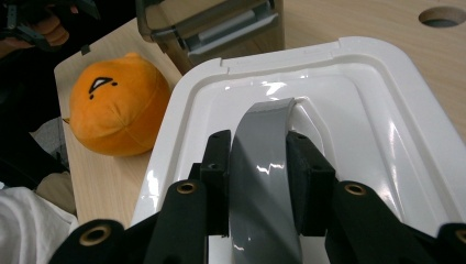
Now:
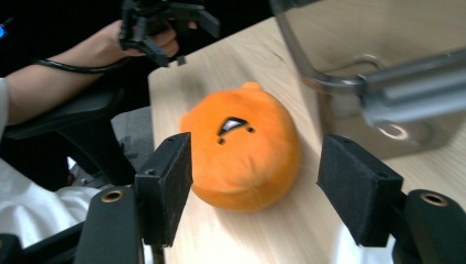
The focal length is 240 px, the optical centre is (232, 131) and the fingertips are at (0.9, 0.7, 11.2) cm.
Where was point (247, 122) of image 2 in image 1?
[112, 79]
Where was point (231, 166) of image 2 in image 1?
[100, 113]
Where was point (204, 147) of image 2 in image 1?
[80, 105]
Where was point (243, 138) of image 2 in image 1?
[108, 90]
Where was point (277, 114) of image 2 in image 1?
[141, 71]
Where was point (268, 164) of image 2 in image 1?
[130, 106]
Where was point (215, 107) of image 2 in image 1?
[88, 73]
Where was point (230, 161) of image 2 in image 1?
[99, 109]
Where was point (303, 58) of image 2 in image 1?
[145, 23]
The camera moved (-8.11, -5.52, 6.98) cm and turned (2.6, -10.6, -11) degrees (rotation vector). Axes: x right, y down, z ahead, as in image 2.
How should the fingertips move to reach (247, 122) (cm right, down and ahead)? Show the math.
Match in image 1: (112, 79)
Lens distortion: small
Without the rotation = (112, 79) rotated by (-2.6, 10.6, 11) degrees = (174, 77)
Shift in x = 174 - 247 = -73 px
Pixels from centre = 174 - 232 = -58 px
Depth = (focal length * move right - pixels from centre * move ahead) / shift = (240 * (-8.11) - (-58) * 6.98) / (-73) = (-1946.4 - (-404.84)) / (-73) = -1541.56 / (-73) = 21.1 cm
Right of the camera = (x - centre x) * depth / focal length = (247 - 232) * 21.1 / 240 = 1.3 cm
Down from the camera = (y - centre y) * depth / focal length = (122 - 131) * 21.1 / 240 = -0.8 cm
From the fingertips = (right, down, depth) - fingertips = (1.3, -0.8, 21.1) - (0.9, 0.7, 11.2) = (0.4, -1.5, 9.9) cm
If I closed now, would that point be between the fingertips? no
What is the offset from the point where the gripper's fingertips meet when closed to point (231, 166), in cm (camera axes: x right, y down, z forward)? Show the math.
Match in image 1: (100, 113)
Lens distortion: small
Without the rotation = (100, 113) rotated by (-2.6, 10.6, 11) degrees = (157, 106)
Shift in x = 157 - 231 = -74 px
Pixels from centre = 157 - 232 = -75 px
Depth = (focal length * move right - pixels from centre * move ahead) / shift = (240 * (-8.11) - (-75) * 6.98) / (-74) = (-1946.4 - (-523.5)) / (-74) = -1422.9 / (-74) = 19.2 cm
Right of the camera = (x - centre x) * depth / focal length = (231 - 232) * 19.2 / 240 = -0.1 cm
Down from the camera = (y - centre y) * depth / focal length = (166 - 131) * 19.2 / 240 = 2.8 cm
From the fingertips = (right, down, depth) - fingertips = (-0.1, 2.8, 19.2) - (0.9, 0.7, 11.2) = (-1.0, 2.1, 8.0) cm
If I closed now, would that point be between the fingertips? no
